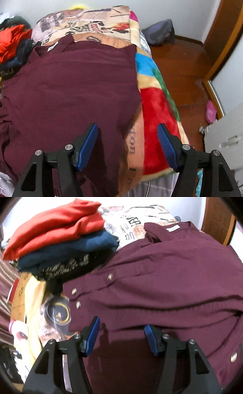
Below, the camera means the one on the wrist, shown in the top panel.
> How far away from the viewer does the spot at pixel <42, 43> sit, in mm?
Roughly 395 millimetres.
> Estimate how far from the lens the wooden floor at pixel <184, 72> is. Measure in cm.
Roughly 106 centimetres.
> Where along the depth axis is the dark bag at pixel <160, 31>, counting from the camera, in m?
Roughly 1.14 metres.
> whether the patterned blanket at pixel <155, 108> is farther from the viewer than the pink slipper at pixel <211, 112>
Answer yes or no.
No.
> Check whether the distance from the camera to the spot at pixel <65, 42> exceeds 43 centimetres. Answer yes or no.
No.
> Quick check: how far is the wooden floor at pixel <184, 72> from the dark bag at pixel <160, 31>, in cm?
Roughly 60 centimetres.
